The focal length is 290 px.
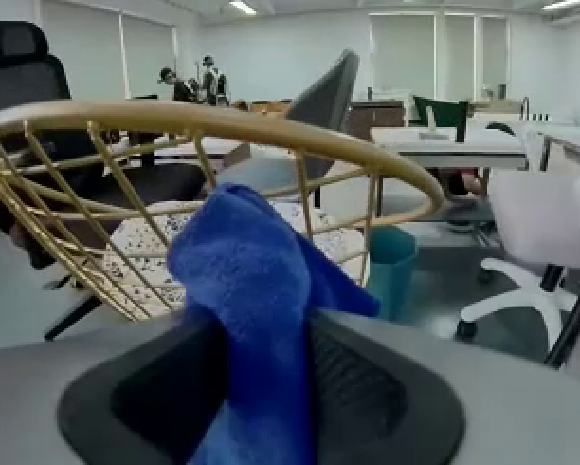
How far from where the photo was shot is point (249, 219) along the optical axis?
104 mm

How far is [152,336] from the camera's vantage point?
7.4cm

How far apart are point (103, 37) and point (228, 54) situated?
2478 mm

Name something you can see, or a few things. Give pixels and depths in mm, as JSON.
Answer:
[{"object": "blue cloth", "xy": [247, 260], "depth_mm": 100}]

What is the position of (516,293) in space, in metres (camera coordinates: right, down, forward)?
(0.714, 0.221, 0.809)

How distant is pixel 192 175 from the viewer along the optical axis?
89.7 centimetres

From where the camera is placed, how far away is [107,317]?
910 mm

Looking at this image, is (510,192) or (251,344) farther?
(510,192)

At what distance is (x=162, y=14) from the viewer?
401.5cm

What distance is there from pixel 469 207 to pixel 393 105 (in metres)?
2.541

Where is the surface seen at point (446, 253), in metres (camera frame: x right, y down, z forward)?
(0.676, 0.109, 1.197)

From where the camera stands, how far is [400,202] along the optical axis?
1.399 meters

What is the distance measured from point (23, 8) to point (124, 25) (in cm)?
184.7

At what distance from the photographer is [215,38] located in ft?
15.406

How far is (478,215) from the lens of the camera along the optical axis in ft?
4.090

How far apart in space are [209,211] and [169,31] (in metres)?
6.264

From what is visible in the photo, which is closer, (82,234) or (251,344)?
(251,344)

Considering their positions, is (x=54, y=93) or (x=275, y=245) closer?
(x=275, y=245)
